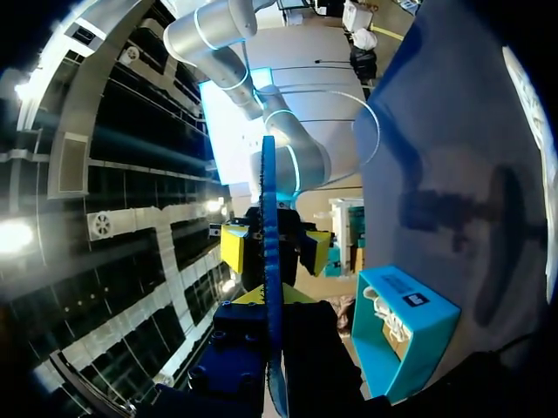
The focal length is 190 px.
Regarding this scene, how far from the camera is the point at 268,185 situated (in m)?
0.089

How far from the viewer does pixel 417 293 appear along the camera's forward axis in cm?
31.7

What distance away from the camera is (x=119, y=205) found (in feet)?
9.805

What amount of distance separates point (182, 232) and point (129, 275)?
7.131ft

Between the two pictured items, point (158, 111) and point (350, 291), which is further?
point (158, 111)

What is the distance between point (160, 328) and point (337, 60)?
21.315ft

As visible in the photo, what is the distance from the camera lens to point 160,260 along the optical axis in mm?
3984

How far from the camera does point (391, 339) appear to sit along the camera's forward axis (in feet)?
1.508

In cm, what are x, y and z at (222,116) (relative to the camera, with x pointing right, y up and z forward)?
(-47.0, 84.5, 139.5)

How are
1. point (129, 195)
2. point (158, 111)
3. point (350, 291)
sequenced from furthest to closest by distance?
point (158, 111) → point (129, 195) → point (350, 291)

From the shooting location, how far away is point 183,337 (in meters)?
4.013

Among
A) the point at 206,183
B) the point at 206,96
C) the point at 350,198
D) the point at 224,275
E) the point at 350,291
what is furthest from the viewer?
the point at 224,275

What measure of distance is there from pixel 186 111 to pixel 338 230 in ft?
19.923

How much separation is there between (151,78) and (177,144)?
2434 mm

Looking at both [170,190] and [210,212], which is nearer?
[170,190]

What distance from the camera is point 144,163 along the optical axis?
363.4cm

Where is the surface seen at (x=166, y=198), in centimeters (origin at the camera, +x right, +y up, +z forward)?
(-302.9, 42.4, 443.3)

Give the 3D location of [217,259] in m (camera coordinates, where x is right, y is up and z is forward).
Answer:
(-2.172, -1.704, 6.367)

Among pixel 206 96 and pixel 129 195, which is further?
pixel 129 195

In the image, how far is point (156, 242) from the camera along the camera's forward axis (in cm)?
395.3

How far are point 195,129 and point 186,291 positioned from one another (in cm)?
532.6

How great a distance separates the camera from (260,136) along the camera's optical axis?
1.516m

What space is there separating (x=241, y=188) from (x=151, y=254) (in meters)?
3.347
